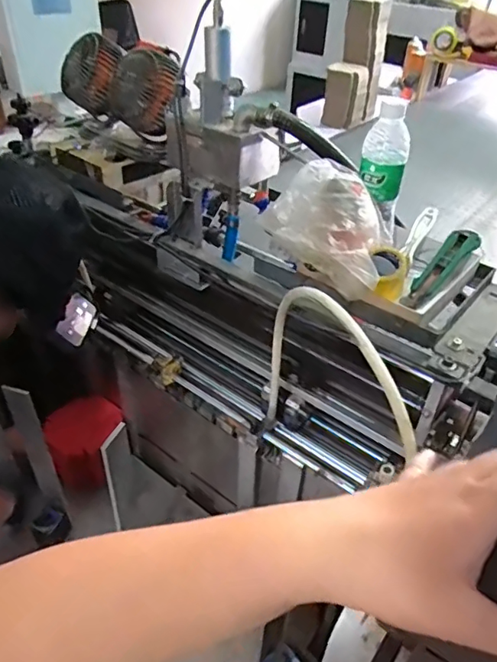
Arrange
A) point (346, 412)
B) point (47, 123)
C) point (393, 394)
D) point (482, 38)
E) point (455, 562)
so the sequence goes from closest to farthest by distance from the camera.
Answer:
1. point (455, 562)
2. point (393, 394)
3. point (346, 412)
4. point (47, 123)
5. point (482, 38)

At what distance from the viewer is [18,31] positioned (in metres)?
0.96

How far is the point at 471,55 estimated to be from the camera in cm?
186.4

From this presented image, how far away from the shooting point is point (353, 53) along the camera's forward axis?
1.67m

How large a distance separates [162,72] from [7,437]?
0.78m

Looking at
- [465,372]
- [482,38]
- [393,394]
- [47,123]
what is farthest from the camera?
[482,38]

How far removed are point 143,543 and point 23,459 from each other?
97.8 centimetres

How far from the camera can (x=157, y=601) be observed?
0.26 m

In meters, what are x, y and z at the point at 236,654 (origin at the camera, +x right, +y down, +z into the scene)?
(-0.021, 0.561, 0.903)

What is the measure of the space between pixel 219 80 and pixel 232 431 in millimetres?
578

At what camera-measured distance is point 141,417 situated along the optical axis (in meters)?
1.18

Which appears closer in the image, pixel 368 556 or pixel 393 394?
pixel 368 556

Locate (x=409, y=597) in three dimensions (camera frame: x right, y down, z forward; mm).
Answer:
(75, 124, 243)

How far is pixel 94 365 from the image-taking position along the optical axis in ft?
4.06

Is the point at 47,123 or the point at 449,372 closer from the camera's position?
the point at 449,372

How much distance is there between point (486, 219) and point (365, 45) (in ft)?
2.34

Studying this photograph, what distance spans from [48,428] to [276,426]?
0.69 m

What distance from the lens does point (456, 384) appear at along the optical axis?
603 millimetres

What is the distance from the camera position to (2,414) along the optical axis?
1.05 m

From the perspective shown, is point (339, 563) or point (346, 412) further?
point (346, 412)

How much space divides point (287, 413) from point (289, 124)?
0.43 m

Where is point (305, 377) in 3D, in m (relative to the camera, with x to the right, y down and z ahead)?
(0.093, 0.075, 0.848)

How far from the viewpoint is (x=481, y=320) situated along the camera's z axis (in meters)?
0.67
